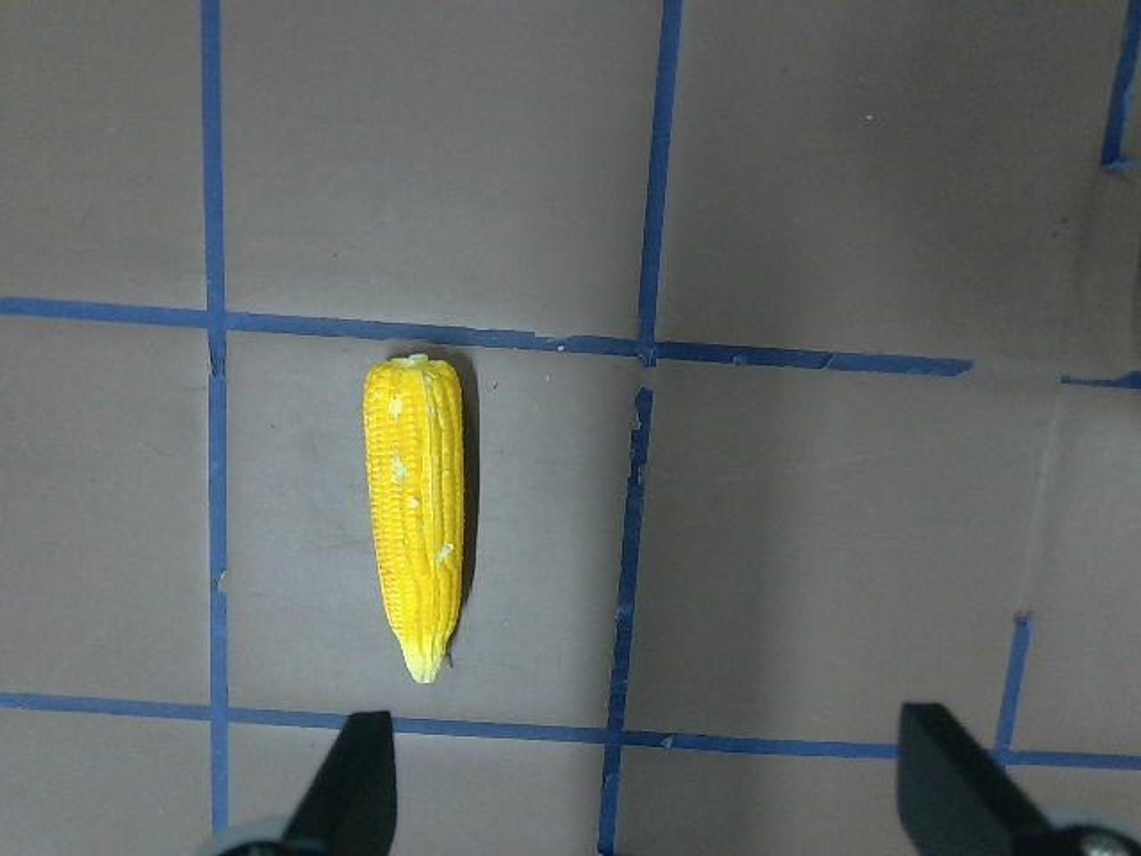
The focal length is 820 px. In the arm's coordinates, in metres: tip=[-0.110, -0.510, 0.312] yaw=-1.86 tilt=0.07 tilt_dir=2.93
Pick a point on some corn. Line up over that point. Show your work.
Corn: at (414, 419)
Where the gripper would land: (594, 432)
Offset right in the image ≈ -0.093 m
Offset up in the image ≈ 0.017 m
Image right, in the arm's axes = (cos(yaw), sin(yaw)) = (cos(-1.86), sin(-1.86)) = (-0.285, -0.958)
Image up, in the arm's axes = (-sin(yaw), cos(yaw)) = (0.958, -0.285)
Move = offset right × image right + offset up × image up = -0.093 × (-0.285, -0.958) + 0.017 × (0.958, -0.285) = (0.043, 0.084) m
Goal = tip + move = (-0.110, -0.510) + (0.043, 0.084) = (-0.067, -0.426) m
Distance to move = √(0.043² + 0.084²) = 0.094 m
Lined up already (within 0.02 m)? 0.094 ≥ 0.02, so no
